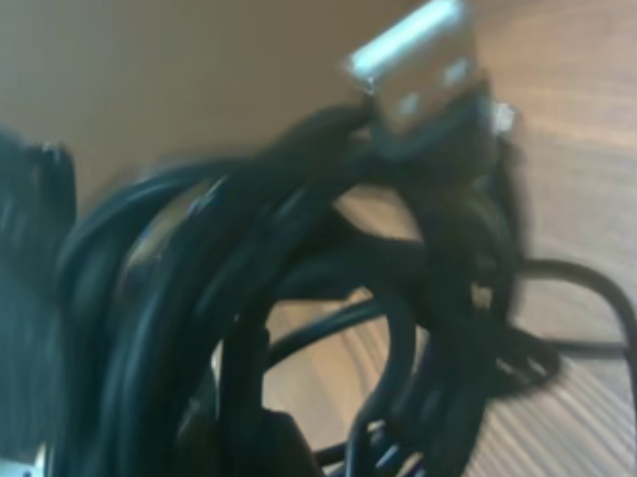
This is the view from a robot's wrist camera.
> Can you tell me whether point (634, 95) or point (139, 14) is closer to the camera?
Point (634, 95)
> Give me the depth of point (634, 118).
16.2 in
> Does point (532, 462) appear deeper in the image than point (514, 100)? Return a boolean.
False
